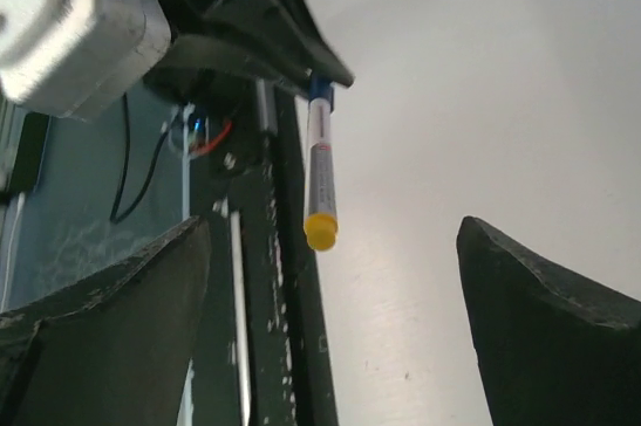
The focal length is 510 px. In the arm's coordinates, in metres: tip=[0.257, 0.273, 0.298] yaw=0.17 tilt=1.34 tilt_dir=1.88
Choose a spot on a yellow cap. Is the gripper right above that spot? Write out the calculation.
Yellow cap: at (319, 222)
Spot straight below the gripper: (343, 231)
Error right in the image: about -0.007 m
Error up in the image: about 0.003 m
Image right, in the arm's axes = (cos(yaw), sin(yaw)) = (cos(0.17), sin(0.17)) = (0.986, 0.169)
Image up, in the arm's axes = (-sin(yaw), cos(yaw)) = (-0.169, 0.986)
Move = error right * image right + error up * image up = -0.007 * (0.986, 0.169) + 0.003 * (-0.169, 0.986) = (-0.007, 0.002) m
New position = tip + move = (0.257, 0.273) + (-0.007, 0.002) = (0.250, 0.275) m
Distance to move = sqrt((-0.007)^2 + 0.002^2) = 0.007 m
Lined up (within 0.02 m)? 0.007 < 0.02, so yes
